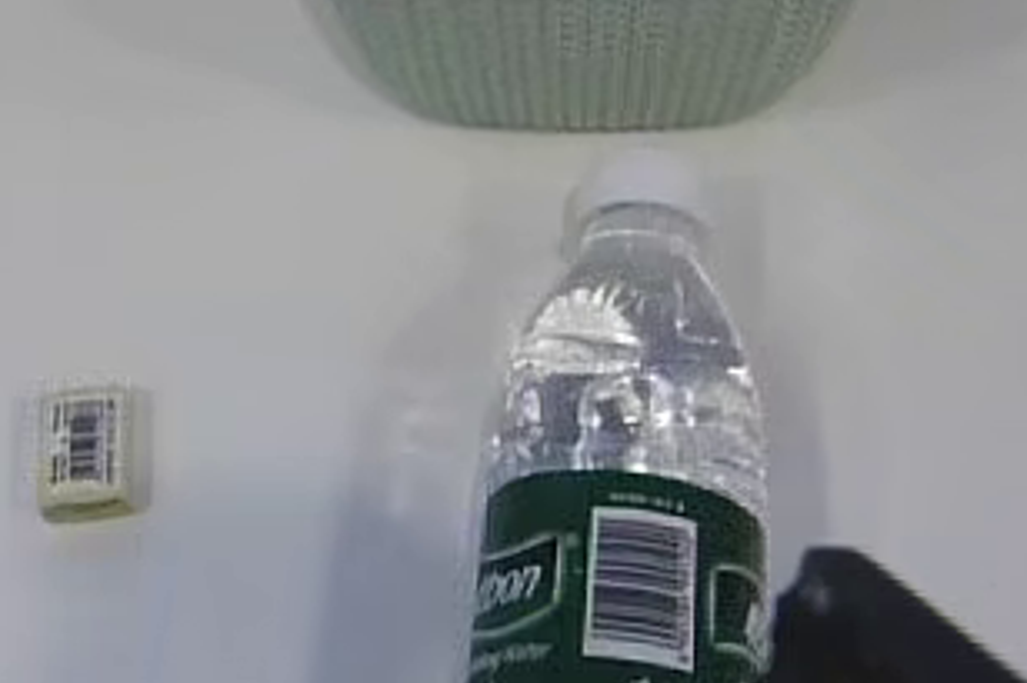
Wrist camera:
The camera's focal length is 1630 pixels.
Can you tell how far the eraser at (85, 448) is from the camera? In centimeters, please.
40.1 centimetres
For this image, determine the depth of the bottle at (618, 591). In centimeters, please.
31.9 centimetres
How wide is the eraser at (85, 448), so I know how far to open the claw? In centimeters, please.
2.8 centimetres
